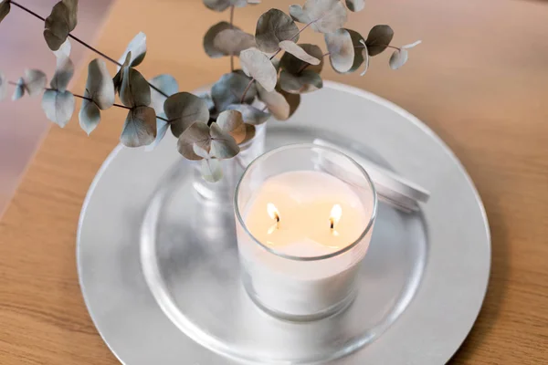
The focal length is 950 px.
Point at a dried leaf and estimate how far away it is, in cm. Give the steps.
Position in the image: (100, 85)
Edges: (95, 58), (104, 109)
Span in pixels = √((104 − 95)² + (109 − 58)²) = 52 px
Physical span ≈ 3.4 cm
Distance = focal length × physical span / span in pixels = 950 × 3.4 / 52 = 62.1 cm
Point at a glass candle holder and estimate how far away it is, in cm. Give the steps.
Position in the image: (302, 230)
Edges: (295, 319), (310, 144)
Span in pixels = √((310 − 295)² + (319 − 144)²) = 176 px
Physical span ≈ 13.7 cm
Distance = focal length × physical span / span in pixels = 950 × 13.7 / 176 = 73.9 cm
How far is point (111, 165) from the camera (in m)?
0.844
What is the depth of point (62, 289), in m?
0.785
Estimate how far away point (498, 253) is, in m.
0.795
